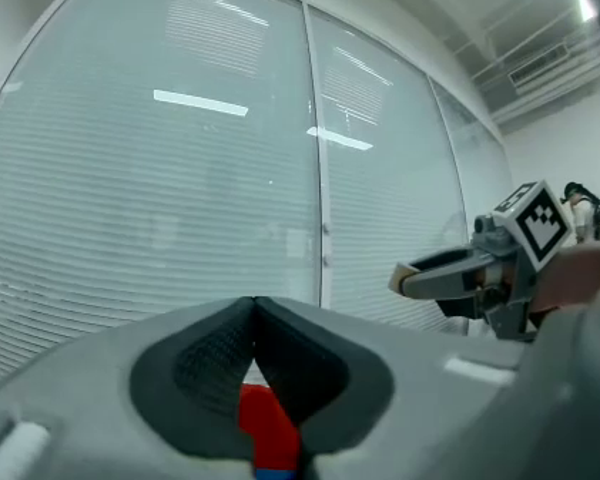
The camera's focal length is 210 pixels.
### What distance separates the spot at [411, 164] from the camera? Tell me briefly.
It's about 92.3 cm away.

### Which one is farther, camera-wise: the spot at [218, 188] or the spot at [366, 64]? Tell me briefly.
My answer is the spot at [366, 64].

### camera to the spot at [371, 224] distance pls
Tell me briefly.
That's 76.3 cm.

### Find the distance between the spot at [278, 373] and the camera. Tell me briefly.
8.8 cm, roughly.

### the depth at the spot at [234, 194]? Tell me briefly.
52.9 cm, roughly.

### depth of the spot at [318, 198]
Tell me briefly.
Depth: 65.9 cm.

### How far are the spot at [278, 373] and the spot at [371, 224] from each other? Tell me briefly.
73.2 cm or so.

